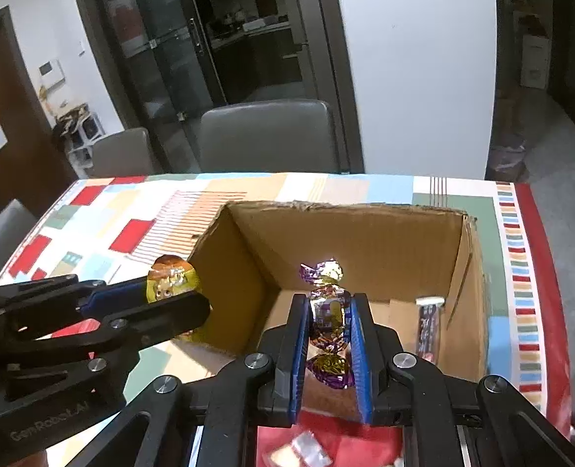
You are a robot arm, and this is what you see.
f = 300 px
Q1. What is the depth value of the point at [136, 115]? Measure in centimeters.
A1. The distance between the lens and the point at [136, 115] is 181.8cm.

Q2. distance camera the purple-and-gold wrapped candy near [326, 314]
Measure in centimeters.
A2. In this image, the depth of the purple-and-gold wrapped candy near [326, 314] is roughly 11.2cm.

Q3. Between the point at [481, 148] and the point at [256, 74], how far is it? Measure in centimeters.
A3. A straight line from the point at [256, 74] to the point at [481, 148] would be 287.5cm long.

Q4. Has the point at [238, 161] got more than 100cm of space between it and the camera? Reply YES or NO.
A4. NO.

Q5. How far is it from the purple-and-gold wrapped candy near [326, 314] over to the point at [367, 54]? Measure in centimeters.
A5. Measured point to point, the purple-and-gold wrapped candy near [326, 314] and the point at [367, 54] are 119.4cm apart.

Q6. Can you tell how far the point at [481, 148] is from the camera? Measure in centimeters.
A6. The point at [481, 148] is at a depth of 109.6cm.

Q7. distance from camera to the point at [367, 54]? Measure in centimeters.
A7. Relative to the camera, the point at [367, 54] sits at a depth of 101.2cm.

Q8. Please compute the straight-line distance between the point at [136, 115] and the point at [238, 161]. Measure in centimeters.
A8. Between the point at [136, 115] and the point at [238, 161], the distance is 160.4cm.

